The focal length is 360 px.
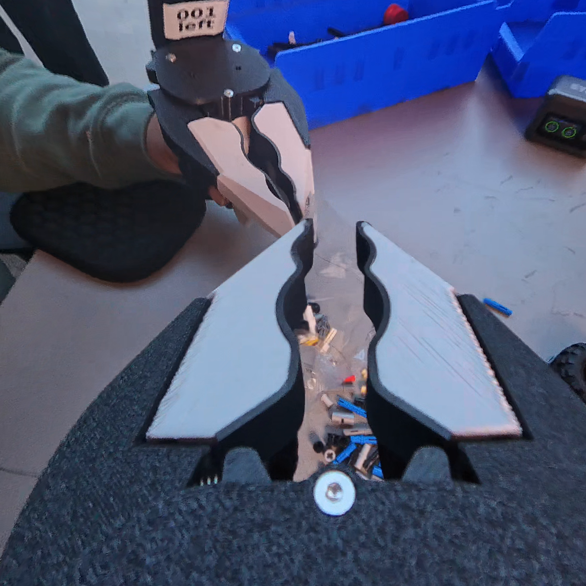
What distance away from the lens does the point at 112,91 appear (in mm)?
308

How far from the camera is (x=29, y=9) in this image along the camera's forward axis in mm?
1031

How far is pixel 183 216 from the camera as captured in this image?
35.6 centimetres

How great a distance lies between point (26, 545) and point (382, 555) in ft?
0.160

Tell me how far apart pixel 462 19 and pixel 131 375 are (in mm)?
451

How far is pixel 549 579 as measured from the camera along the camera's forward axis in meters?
0.043

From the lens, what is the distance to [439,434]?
0.064m

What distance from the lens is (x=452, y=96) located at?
41.5 centimetres

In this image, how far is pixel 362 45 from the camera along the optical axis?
32.8cm

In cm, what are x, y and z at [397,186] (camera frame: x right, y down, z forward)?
(11.3, -11.5, 36.0)

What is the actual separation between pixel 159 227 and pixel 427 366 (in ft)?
1.059

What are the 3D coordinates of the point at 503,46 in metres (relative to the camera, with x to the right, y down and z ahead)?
(0.265, -0.311, 0.393)

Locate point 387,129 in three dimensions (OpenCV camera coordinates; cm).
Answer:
(11.4, -19.7, 40.0)

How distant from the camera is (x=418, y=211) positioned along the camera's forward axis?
0.343 m

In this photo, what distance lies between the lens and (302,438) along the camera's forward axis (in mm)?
267
